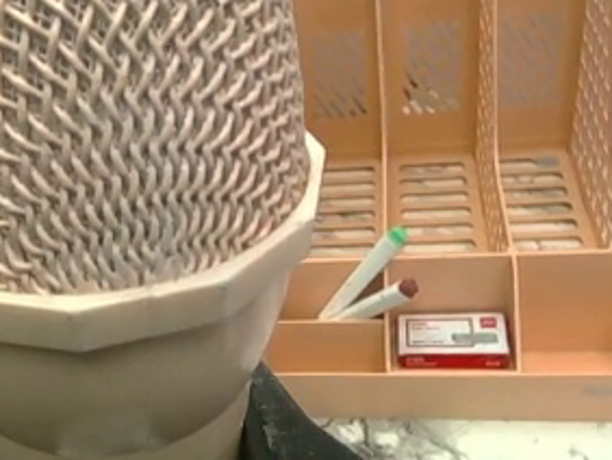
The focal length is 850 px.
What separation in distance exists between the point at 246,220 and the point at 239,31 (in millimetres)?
17

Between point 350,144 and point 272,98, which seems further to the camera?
point 350,144

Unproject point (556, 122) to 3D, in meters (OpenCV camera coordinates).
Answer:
(0.218, -0.095, 0.800)

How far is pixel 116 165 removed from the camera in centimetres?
7.1

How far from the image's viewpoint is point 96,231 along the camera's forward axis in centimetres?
7.2

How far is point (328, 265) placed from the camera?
58.6cm

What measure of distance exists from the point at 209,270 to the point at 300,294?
1.723 feet

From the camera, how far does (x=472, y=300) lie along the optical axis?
59.3 cm

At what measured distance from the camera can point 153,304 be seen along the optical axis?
7.4cm

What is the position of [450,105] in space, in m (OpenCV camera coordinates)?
(0.126, -0.111, 0.794)

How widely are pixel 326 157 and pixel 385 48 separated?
123 mm

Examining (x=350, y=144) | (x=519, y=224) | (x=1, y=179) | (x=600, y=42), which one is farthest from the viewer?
(x=350, y=144)

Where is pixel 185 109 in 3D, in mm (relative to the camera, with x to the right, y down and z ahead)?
(-10, -10, 73)

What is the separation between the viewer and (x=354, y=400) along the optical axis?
0.573 meters

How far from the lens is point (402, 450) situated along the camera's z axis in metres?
0.559

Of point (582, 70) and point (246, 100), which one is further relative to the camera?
point (582, 70)

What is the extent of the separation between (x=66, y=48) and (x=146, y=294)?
0.022 meters

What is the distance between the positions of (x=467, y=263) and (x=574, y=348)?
104 millimetres

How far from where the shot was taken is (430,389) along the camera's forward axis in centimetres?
56.2

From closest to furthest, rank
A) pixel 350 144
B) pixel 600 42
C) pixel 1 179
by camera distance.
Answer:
pixel 1 179 < pixel 600 42 < pixel 350 144

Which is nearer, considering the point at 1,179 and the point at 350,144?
the point at 1,179

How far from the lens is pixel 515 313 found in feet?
1.855

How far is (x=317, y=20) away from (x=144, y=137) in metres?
0.702
